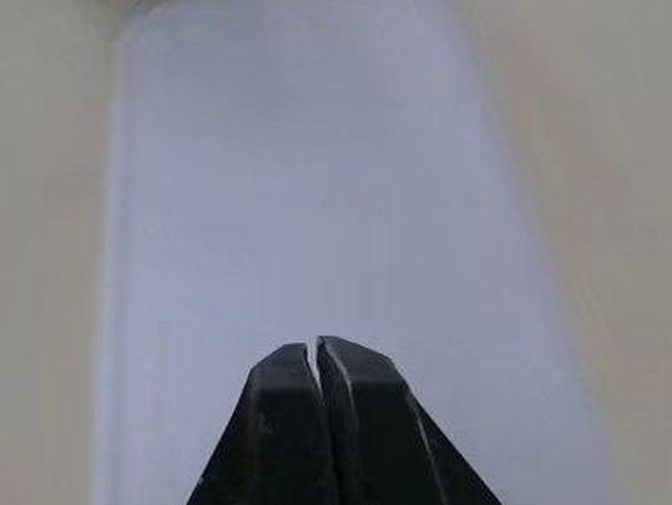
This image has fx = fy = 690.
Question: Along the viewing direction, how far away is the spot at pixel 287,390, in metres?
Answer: 0.074 metres from the camera.

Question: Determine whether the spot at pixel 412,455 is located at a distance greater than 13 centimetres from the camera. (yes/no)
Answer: no

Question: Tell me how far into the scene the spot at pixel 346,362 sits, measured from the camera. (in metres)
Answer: Looks like 0.080 metres.

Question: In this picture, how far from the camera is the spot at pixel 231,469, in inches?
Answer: The depth is 2.6 inches.

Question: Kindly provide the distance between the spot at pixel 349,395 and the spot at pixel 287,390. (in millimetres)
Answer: Approximately 7 millimetres.

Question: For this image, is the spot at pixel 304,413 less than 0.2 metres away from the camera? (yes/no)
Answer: yes

